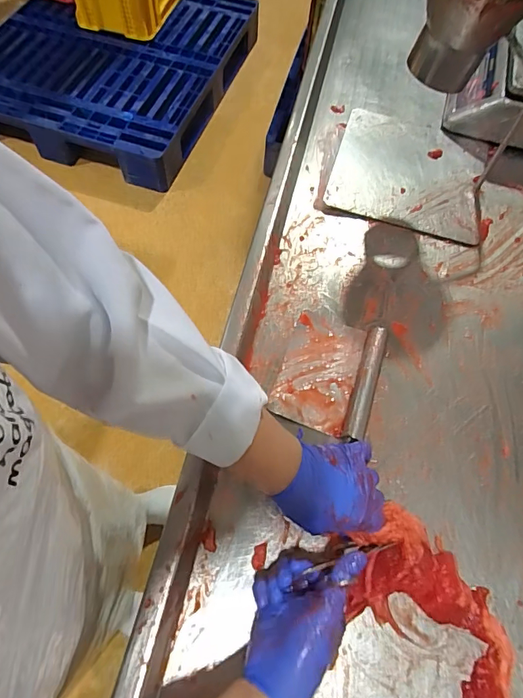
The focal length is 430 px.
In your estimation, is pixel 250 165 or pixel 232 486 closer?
pixel 232 486

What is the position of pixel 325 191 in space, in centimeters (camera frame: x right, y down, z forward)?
(10.2, -25.0, 67.2)

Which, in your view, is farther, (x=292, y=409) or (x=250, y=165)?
(x=250, y=165)

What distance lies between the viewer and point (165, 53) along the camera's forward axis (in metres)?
1.814

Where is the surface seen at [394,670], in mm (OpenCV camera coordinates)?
(130, 312, 439)

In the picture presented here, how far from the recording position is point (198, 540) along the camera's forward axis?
0.478m

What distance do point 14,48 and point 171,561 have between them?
102.05 inches

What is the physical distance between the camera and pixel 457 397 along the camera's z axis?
550 millimetres

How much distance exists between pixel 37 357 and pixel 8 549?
11.5cm

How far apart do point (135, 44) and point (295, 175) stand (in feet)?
5.341

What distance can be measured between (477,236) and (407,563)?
48.6 centimetres

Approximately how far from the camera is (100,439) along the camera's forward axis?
4.416 ft

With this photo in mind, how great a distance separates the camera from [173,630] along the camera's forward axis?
1.466 feet

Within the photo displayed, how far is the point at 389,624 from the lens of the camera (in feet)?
1.480

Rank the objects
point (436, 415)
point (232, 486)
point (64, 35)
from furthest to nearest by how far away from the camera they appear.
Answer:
point (64, 35) > point (436, 415) > point (232, 486)

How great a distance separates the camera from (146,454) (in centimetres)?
136.9

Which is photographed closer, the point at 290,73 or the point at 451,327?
the point at 451,327

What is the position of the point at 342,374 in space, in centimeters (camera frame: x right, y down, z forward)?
(10.4, 3.2, 55.7)

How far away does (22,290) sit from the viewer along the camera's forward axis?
242mm

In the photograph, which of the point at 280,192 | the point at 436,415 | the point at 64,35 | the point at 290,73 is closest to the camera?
the point at 436,415

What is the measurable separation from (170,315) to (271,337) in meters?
0.255

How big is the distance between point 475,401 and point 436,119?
53.0cm

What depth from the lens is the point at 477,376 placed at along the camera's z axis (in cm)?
56.4
